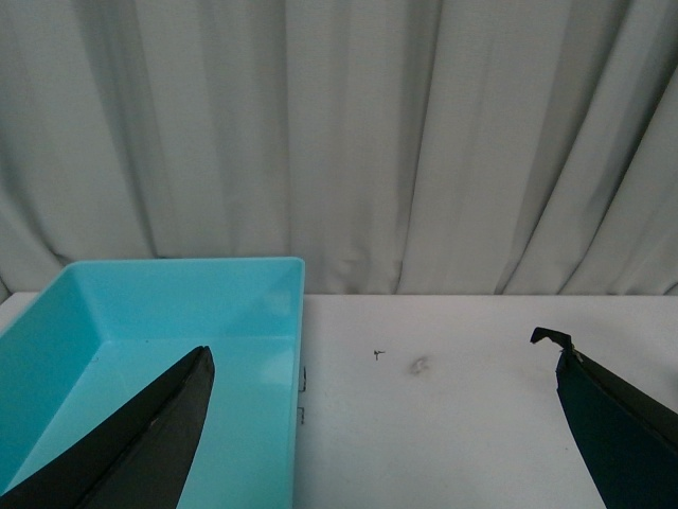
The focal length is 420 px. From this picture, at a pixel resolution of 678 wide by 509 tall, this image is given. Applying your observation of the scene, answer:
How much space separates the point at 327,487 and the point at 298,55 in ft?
1.198

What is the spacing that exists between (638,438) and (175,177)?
0.444 meters

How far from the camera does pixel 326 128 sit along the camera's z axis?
1.348ft

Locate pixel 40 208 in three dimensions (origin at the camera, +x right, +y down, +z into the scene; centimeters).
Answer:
(-33.0, -5.8, 46.5)

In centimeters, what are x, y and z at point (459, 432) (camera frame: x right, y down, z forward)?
(11.1, 15.8, 38.7)

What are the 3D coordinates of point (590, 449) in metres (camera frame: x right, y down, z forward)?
(0.052, 0.039, 0.087)

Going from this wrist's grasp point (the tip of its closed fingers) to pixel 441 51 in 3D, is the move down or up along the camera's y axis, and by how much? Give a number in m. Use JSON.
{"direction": "up", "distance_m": 0.206}

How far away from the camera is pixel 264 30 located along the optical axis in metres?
0.367

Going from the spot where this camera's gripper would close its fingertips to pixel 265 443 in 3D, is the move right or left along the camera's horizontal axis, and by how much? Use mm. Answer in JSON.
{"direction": "left", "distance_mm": 72}

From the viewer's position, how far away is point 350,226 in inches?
18.96

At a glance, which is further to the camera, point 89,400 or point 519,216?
point 519,216

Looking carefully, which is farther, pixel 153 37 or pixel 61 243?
pixel 61 243

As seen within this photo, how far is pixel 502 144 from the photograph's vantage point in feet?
1.390

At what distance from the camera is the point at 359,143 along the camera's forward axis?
421 mm

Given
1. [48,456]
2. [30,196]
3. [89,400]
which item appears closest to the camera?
[48,456]

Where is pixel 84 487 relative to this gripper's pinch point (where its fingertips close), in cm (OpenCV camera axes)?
(-4.5, 1.1, -4.2)

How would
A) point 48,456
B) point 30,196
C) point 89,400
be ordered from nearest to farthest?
1. point 48,456
2. point 89,400
3. point 30,196

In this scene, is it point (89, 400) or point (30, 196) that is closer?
point (89, 400)

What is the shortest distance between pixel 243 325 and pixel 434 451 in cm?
23.5

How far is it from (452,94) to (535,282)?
0.288 m

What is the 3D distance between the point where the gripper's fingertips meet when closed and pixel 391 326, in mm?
416

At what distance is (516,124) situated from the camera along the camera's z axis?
413 mm

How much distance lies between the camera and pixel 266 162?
0.437 meters

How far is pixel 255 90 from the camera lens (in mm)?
395

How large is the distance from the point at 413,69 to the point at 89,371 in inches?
17.57

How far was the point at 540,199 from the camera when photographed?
1.577 ft

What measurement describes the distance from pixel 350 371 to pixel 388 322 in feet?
0.311
